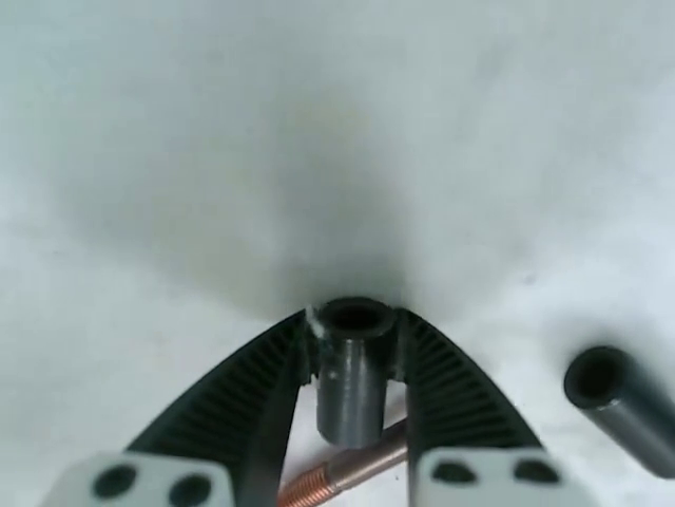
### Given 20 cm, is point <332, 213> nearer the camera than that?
Yes.

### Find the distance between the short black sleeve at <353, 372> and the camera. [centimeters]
11.4

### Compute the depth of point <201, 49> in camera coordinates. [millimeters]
97

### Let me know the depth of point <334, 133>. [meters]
0.103

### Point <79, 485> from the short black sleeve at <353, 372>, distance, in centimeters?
6.0

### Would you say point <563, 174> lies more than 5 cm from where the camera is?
Yes.

